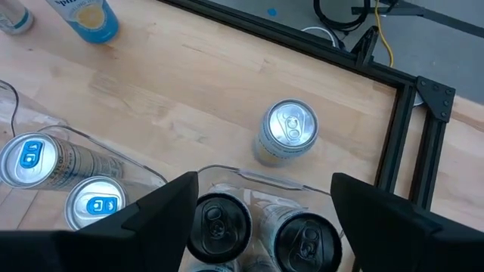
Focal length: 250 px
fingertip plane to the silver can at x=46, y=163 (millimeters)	102
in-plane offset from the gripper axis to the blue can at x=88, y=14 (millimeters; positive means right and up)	[-230, +98]
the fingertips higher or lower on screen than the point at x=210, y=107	lower
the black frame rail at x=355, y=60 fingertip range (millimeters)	365
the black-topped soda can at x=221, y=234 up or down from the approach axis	down
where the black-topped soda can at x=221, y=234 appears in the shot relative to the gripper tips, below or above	below
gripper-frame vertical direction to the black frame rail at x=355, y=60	up
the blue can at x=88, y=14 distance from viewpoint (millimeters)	341
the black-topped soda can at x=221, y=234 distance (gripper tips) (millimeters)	106
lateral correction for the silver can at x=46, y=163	left
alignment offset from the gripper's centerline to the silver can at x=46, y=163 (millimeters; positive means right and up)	[-191, -44]
